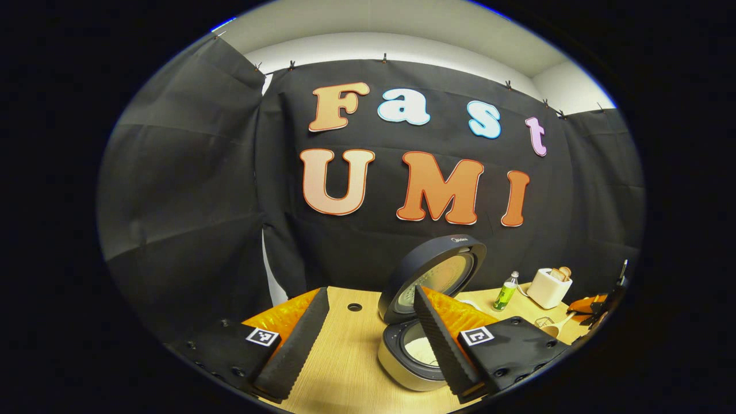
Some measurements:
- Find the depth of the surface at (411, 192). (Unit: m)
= 0.737
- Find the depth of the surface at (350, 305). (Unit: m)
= 0.660
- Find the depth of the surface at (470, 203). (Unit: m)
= 0.718
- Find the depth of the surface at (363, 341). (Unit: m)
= 0.440
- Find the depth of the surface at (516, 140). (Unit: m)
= 0.657
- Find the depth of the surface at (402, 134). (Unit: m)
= 0.721
